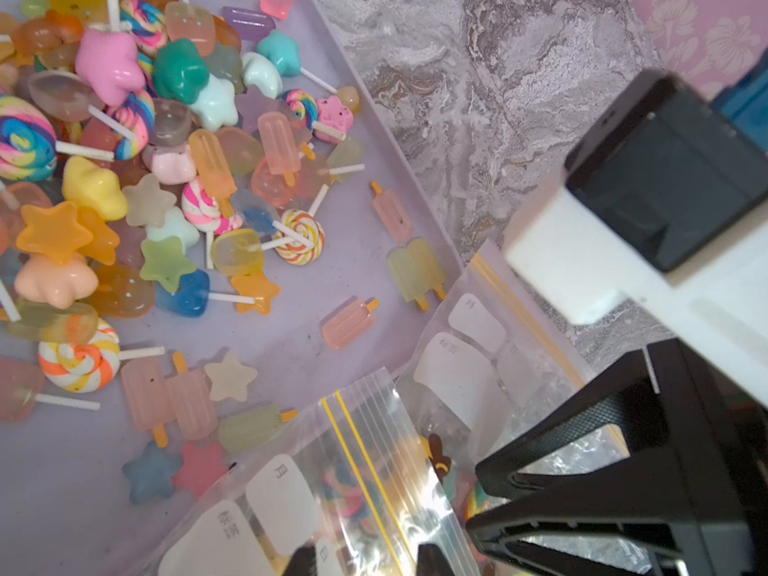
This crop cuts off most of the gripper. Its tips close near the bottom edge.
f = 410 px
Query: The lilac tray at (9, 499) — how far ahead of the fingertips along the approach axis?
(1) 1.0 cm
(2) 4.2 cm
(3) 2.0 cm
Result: (2) 4.2 cm
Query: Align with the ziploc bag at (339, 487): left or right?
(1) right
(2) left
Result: (2) left
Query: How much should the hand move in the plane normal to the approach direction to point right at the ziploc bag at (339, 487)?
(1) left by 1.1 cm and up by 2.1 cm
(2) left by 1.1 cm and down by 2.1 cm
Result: (2) left by 1.1 cm and down by 2.1 cm
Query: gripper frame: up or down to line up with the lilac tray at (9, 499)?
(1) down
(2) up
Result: (1) down
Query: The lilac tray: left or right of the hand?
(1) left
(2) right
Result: (1) left
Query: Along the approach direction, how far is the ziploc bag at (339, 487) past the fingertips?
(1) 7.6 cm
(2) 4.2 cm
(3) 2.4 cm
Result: (2) 4.2 cm
